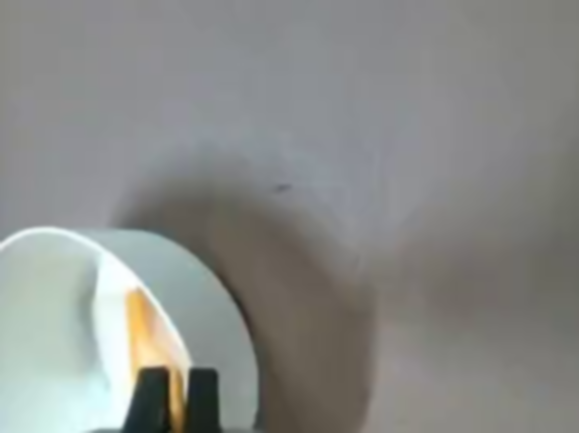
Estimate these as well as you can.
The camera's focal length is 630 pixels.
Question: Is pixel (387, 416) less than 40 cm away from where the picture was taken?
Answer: yes

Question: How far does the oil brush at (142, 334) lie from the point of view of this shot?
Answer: 22.3 cm

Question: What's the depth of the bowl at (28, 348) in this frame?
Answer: 24.5 cm

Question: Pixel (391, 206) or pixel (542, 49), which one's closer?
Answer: pixel (542, 49)

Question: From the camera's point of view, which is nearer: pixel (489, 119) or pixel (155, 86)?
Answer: pixel (489, 119)

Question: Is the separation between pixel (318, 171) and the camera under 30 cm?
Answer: yes

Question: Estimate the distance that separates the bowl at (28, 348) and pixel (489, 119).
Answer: 19.2 cm

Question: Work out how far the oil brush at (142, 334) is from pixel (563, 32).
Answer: 16.2 cm

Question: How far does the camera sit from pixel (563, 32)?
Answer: 15.5 cm

